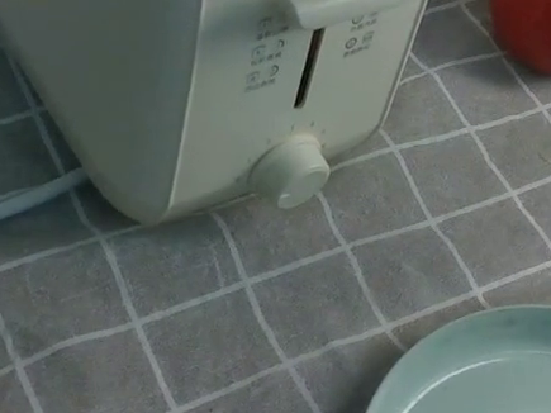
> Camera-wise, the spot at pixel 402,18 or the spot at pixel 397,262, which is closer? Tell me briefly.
The spot at pixel 402,18 is nearer the lens.
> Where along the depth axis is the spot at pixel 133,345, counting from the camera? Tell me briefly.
Roughly 45.0 centimetres from the viewpoint.
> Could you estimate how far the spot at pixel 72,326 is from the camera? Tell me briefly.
Roughly 44.5 centimetres.
